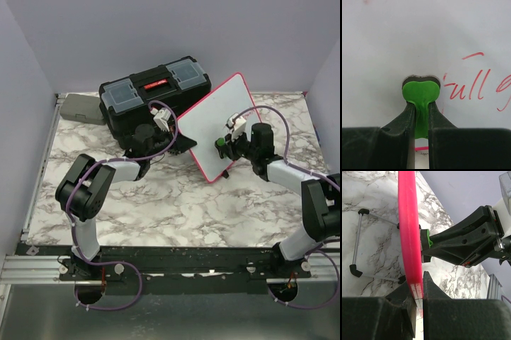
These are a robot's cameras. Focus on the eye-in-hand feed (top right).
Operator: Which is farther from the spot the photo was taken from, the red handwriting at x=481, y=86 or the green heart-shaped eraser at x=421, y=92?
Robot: the red handwriting
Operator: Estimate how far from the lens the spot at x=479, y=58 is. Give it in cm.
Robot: 14.0 centimetres
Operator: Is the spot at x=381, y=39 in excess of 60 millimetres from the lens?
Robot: yes
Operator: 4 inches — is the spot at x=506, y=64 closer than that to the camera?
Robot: no
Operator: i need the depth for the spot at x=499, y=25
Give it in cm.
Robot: 12.6 centimetres
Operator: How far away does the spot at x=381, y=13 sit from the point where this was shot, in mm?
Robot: 118 millimetres
